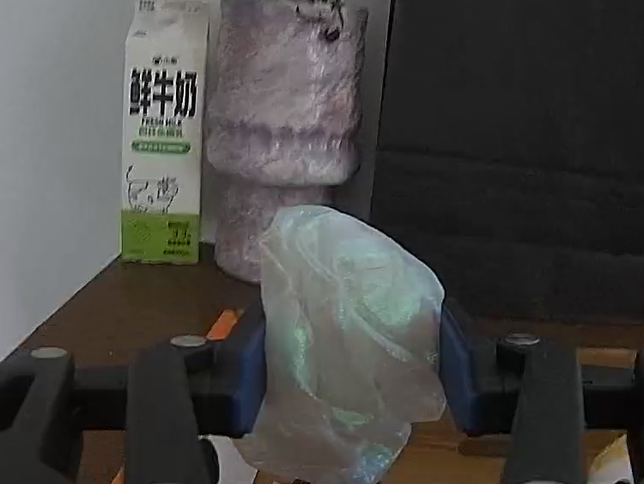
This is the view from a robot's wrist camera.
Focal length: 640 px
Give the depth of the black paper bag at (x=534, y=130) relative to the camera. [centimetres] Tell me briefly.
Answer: Roughly 50.2 centimeters.
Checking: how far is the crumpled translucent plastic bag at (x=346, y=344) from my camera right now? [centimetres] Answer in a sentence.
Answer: It's about 12.9 centimeters away.
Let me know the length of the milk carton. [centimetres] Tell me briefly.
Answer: Around 23.6 centimeters, longest side.
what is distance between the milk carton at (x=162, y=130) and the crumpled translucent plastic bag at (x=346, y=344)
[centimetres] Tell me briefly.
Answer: Just about 44.3 centimeters.
